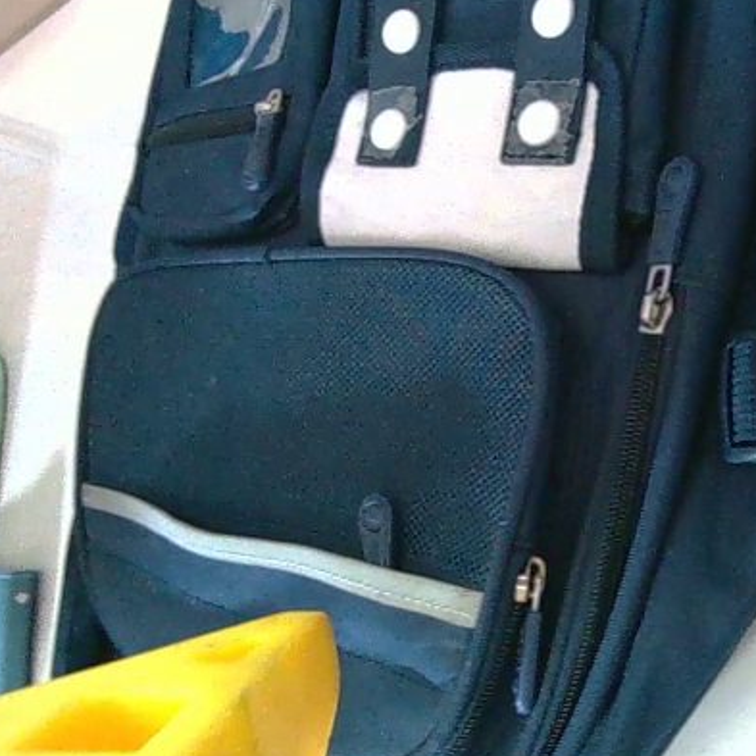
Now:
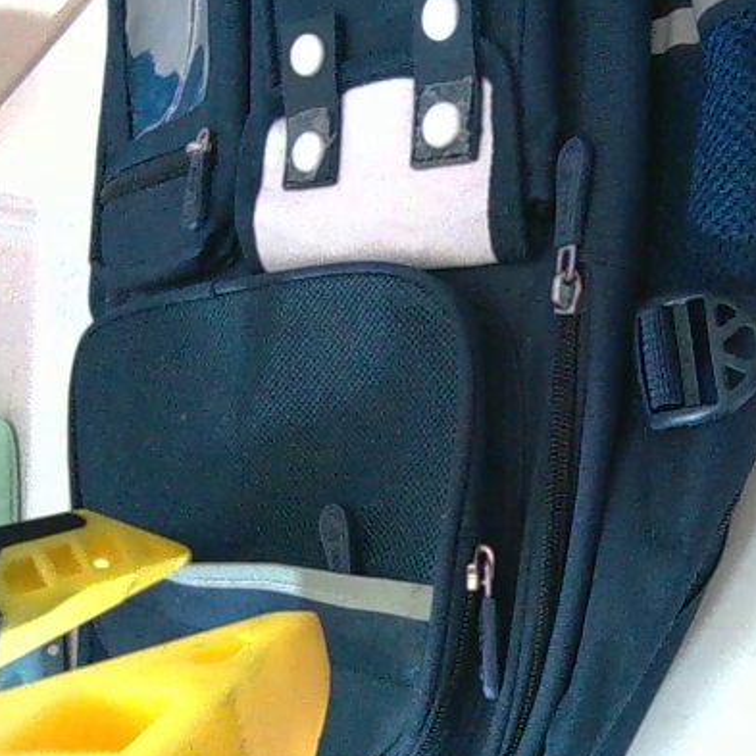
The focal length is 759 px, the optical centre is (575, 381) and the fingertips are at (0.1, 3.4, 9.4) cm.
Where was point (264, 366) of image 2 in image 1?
[315, 341]
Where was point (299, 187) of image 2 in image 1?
[374, 164]
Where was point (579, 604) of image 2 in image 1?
[630, 630]
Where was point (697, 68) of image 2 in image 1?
out of view
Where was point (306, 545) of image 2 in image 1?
[341, 532]
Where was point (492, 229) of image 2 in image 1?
[581, 237]
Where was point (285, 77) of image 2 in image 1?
[373, 51]
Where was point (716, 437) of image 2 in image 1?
out of view
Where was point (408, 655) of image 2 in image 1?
[444, 659]
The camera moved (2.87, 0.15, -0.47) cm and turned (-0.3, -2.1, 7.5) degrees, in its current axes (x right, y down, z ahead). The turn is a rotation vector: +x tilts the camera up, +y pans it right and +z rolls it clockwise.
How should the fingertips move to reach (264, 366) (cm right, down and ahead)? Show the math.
Match in image 1: (315, 341)
Lens distortion: small
Corrected for the turn = (315, 341) rotated by (0.3, 2.1, -7.5) degrees = (342, 370)
Disparity in x = 342 - 264 = 78 px
Pixels from centre = 342 - 575 = -233 px
Depth = (focal length * move right - pixels from centre * move ahead) / disparity = (759 * 2.87 - (-233) * (-0.47)) / 78 = (2178.33 - 109.51) / 78 = 2068.82 / 78 = 26.5 cm
Right of the camera = (x - centre x) * depth / focal length = (264 - 575) * 26.5 / 759 = -10.9 cm
Down from the camera = (y - centre y) * depth / focal length = (366 - 381) * 26.5 / 759 = -0.5 cm
From the fingertips = (right, down, depth) - fingertips = (-10.9, -0.5, 26.5) - (0.1, 3.4, 9.4) = (-11.0, -3.9, 17.1) cm
Would the fingertips close on that exact spot? no
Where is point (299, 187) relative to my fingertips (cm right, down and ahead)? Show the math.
Match in image 1: (374, 164)
Lens distortion: small
Corrected for the turn = (374, 164) rotated by (0.3, 2.1, -7.5) degrees = (377, 188)
Disparity in x = 377 - 299 = 78 px
Pixels from centre = 377 - 575 = -198 px
Depth = (focal length * move right - pixels from centre * move ahead) / disparity = (759 * 2.87 - (-198) * (-0.47)) / 78 = (2178.33 - 93.06) / 78 = 2085.27 / 78 = 26.7 cm
Right of the camera = (x - centre x) * depth / focal length = (299 - 575) * 26.7 / 759 = -9.7 cm
Down from the camera = (y - centre y) * depth / focal length = (187 - 381) * 26.7 / 759 = -6.8 cm
From the fingertips = (right, down, depth) - fingertips = (-9.7, -6.8, 26.7) - (0.1, 3.4, 9.4) = (-9.8, -10.2, 17.3) cm
Would the fingertips close on that exact spot? no
